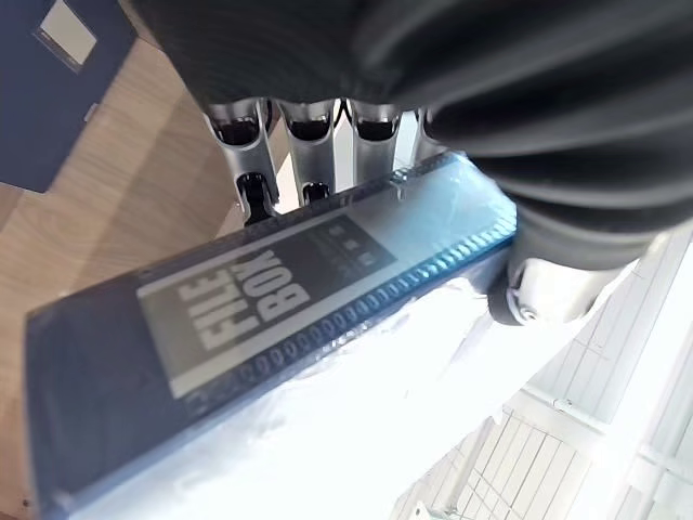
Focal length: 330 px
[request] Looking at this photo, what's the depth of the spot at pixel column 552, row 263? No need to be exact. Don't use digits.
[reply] eight centimetres
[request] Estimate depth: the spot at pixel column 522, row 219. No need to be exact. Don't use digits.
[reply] seven centimetres
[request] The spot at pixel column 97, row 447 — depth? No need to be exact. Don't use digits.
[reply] six centimetres
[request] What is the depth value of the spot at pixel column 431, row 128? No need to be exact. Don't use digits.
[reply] seven centimetres
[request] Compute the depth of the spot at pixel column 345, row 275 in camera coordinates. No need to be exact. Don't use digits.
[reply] nine centimetres
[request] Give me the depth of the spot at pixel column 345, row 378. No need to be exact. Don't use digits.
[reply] eight centimetres
